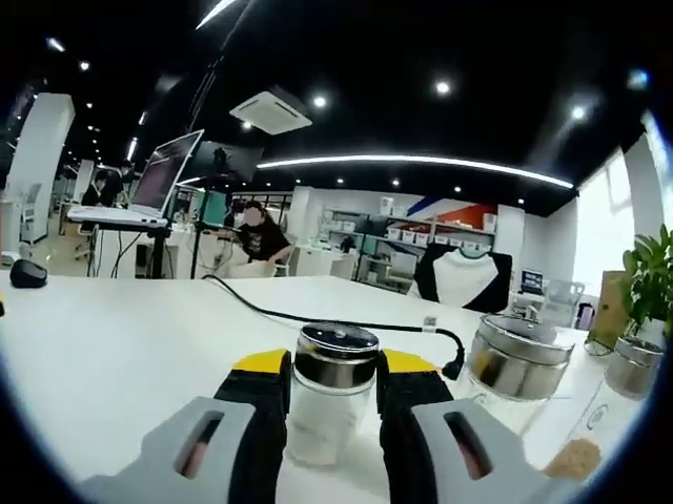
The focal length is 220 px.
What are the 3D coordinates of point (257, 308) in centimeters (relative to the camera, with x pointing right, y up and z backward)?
(-13.7, -9.9, -36.9)

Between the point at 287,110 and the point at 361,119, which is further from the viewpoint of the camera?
the point at 361,119

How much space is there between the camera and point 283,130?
3.078 meters

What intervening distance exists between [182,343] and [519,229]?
5382mm

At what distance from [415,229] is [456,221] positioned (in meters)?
0.996

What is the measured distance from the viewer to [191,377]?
14.8 centimetres

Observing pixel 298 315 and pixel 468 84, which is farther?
pixel 468 84

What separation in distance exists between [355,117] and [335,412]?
3665 mm

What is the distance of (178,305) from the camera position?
0.290 meters

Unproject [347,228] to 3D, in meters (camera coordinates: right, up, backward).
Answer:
(0.324, 0.585, -5.432)

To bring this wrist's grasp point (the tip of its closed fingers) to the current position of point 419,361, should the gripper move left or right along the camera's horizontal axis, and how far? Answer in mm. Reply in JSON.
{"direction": "right", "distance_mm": 29}

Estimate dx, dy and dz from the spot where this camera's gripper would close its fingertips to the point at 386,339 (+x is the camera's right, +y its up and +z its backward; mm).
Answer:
(79, -97, -231)

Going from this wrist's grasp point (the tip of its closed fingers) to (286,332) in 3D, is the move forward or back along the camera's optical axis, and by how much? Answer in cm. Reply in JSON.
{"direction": "forward", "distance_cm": 18.8}

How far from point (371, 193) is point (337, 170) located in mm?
1069

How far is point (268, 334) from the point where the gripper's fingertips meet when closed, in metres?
0.205

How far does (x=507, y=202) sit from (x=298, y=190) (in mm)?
5152

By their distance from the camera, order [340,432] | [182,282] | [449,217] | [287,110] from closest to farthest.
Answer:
[340,432] < [182,282] < [287,110] < [449,217]

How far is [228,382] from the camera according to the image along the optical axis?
0.218 ft

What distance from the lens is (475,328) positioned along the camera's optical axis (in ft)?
1.599

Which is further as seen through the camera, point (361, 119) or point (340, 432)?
point (361, 119)

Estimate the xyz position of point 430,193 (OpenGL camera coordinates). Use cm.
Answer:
(232.6, 141.6, -489.3)

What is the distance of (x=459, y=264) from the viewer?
89.6 cm

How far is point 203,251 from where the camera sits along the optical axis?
1759mm

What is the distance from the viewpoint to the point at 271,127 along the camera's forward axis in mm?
2989

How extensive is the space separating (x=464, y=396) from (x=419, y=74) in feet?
9.310

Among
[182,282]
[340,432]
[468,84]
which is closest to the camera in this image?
[340,432]

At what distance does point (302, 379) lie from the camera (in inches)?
3.89
